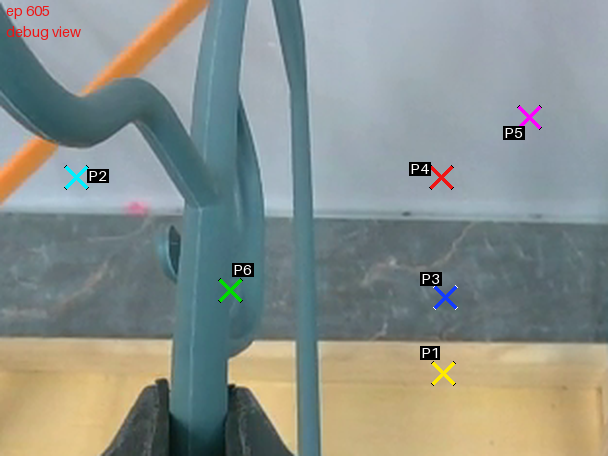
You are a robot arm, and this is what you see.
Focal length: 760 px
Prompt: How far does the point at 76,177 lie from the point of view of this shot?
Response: 74.9 centimetres.

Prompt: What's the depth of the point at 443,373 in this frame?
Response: 57.4 centimetres.

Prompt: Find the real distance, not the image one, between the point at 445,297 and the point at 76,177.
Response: 37.7 centimetres.

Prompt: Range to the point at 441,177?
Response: 65.3 centimetres.

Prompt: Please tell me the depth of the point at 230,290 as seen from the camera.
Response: 13.8 centimetres.

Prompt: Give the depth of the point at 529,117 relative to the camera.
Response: 57.8 centimetres.

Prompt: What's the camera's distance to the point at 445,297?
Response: 64.0 centimetres.

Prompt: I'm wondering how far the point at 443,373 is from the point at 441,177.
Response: 16.9 centimetres.

